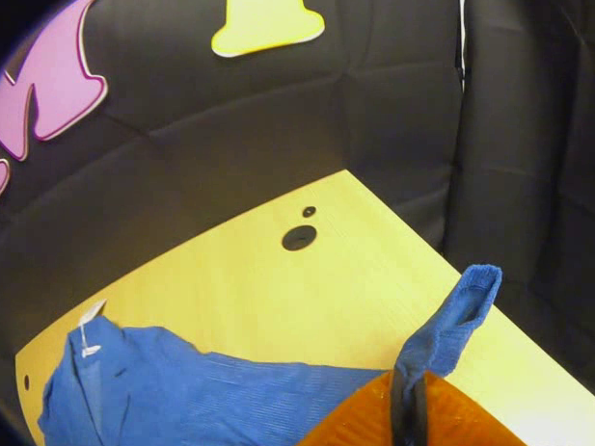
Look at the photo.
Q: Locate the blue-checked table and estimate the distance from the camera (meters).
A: not in view
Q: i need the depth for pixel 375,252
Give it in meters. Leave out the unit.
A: 0.399
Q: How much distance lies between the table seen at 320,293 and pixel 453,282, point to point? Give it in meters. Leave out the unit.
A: 0.161
